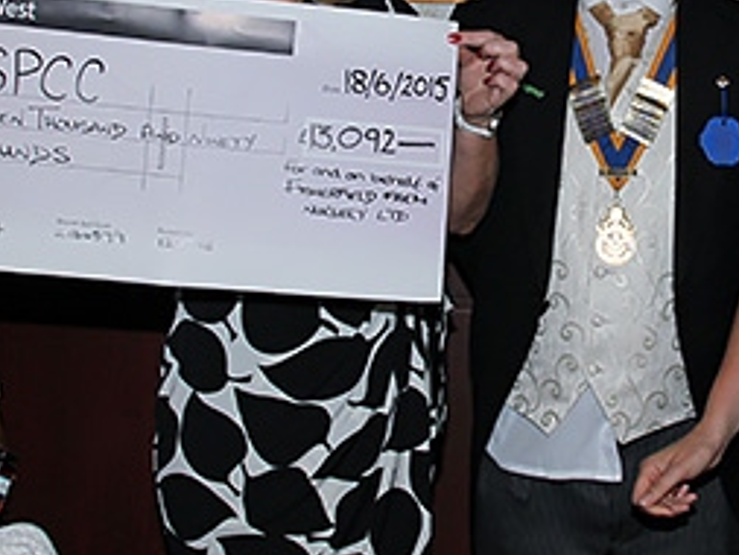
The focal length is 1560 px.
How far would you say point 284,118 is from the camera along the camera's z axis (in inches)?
87.9

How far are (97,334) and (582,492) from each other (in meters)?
1.06

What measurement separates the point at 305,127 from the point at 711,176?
23.9 inches

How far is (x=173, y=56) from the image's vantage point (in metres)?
2.21

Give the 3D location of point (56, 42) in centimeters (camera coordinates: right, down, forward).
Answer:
(-44, -33, 222)

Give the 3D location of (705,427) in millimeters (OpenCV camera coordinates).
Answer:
(473, 213, 2187)

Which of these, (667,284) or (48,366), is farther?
(48,366)

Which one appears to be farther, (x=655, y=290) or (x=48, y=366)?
(x=48, y=366)

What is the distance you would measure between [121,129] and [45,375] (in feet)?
2.97

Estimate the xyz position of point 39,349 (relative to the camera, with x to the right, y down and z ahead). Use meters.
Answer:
(-0.61, 0.13, 3.00)

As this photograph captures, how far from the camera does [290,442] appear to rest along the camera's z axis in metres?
2.34

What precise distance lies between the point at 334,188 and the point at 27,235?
0.43 m

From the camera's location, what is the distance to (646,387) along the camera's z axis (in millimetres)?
2316

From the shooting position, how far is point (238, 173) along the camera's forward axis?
7.34ft

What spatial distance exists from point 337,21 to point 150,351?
981mm

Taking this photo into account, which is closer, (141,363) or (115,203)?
(115,203)

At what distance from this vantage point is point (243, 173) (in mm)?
2236

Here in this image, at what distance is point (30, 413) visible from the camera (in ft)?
9.93

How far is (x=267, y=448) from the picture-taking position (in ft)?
7.68

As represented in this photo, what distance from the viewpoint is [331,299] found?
2346 mm

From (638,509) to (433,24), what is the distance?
768 millimetres
